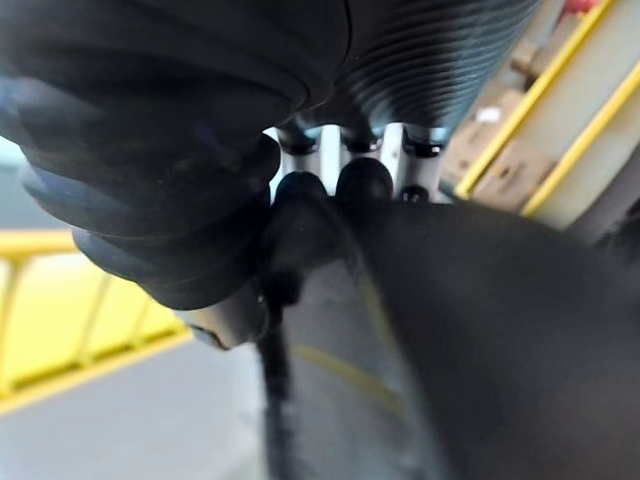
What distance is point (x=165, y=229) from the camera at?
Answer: It's about 6.1 cm away.
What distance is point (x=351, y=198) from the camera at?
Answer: It's about 9.7 cm away.
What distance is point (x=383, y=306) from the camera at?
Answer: It's about 6.1 cm away.
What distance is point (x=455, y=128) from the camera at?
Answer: It's about 11.3 cm away.
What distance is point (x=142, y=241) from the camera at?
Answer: It's about 6.3 cm away.
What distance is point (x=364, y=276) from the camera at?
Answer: It's about 6.8 cm away.
